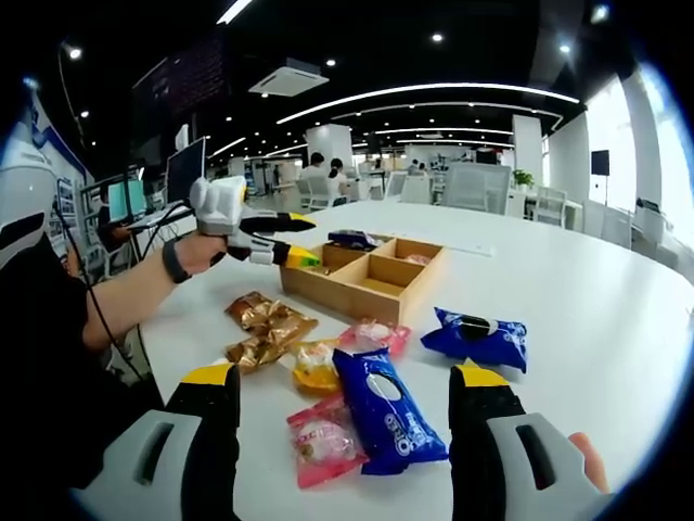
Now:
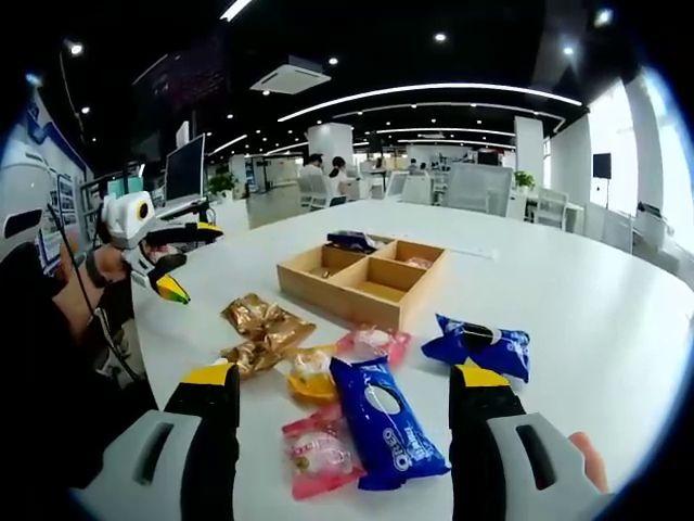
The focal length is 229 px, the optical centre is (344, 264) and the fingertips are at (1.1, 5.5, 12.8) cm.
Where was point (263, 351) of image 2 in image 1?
[267, 345]
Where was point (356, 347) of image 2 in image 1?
[357, 340]
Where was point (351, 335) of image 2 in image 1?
[353, 329]
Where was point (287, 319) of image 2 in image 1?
[290, 315]
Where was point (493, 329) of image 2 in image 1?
[490, 320]
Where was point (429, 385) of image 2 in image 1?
[429, 376]
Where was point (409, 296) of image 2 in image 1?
[408, 292]
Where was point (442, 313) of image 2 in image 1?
[441, 306]
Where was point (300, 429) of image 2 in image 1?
[304, 418]
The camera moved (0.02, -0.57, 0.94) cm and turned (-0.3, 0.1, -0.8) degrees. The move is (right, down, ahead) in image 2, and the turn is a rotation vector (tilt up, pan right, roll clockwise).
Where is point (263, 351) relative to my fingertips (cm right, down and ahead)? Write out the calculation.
Match in image 1: (267, 345)
Lens distortion: small
Without the rotation = (267, 345) rotated by (0.3, -0.1, 0.8) degrees = (266, 343)
Parallax in y = 343 - 351 = -8 px, too small to triangulate
Depth ~ 20.6 cm
Right of the camera ~ -8.1 cm
Down from the camera ~ 8.7 cm
From the fingertips = (right, down, depth) - fingertips = (-8.1, 8.7, 20.6) - (1.1, 5.5, 12.8) = (-9.2, 3.2, 7.8) cm
Between the fingers? no
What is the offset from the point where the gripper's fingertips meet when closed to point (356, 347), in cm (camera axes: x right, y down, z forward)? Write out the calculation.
Match in image 1: (357, 340)
Lens distortion: small
Without the rotation = (357, 340) rotated by (0.3, -0.1, 0.8) degrees = (356, 339)
Parallax in y = 339 - 347 = -8 px, too small to triangulate
Depth ~ 21.9 cm
Right of the camera ~ 1.1 cm
Down from the camera ~ 8.4 cm
From the fingertips = (right, down, depth) - fingertips = (1.1, 8.4, 21.9) - (1.1, 5.5, 12.8) = (0.0, 2.9, 9.1) cm
Between the fingers? no
